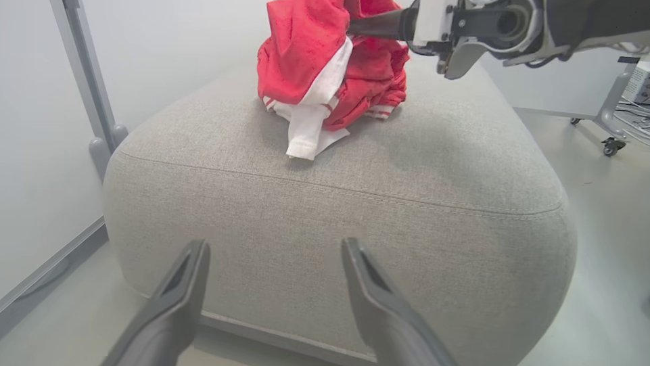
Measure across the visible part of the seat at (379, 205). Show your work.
Actual size: about 50.4 cm
Edge pixels: (114, 154), (576, 244)
Apparent size = sqrt((576 - 114)^2 + (244 - 154)^2) = 471 px
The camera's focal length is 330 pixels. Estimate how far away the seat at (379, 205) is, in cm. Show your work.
Distance from the camera = focal length * actual size / apparent size = 330 * 50.4 / 471 = 35.3 cm
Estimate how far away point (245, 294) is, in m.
0.402
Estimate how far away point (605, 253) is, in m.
0.699
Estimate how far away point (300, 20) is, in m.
0.294
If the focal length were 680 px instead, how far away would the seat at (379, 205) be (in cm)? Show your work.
Distance from the camera = focal length * actual size / apparent size = 680 * 50.4 / 471 = 72.8 cm
